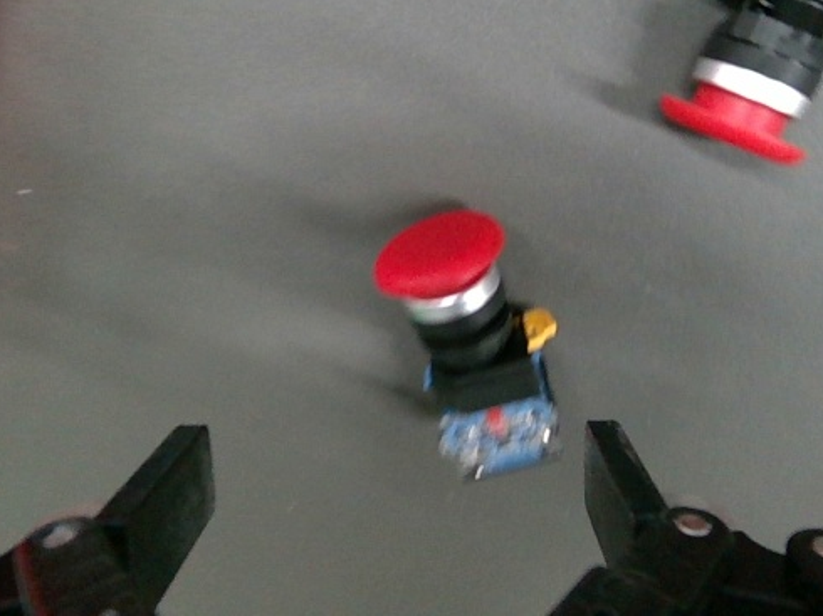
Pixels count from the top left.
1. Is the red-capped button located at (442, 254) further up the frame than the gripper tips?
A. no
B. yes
B. yes
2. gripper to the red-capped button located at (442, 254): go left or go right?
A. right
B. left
A. right
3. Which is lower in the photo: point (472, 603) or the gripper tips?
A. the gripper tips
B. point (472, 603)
B. point (472, 603)
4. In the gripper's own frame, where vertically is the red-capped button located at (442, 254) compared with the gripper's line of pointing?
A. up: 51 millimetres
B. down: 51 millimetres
A. up: 51 millimetres
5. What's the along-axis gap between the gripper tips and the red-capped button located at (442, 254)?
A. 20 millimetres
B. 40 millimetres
A. 20 millimetres
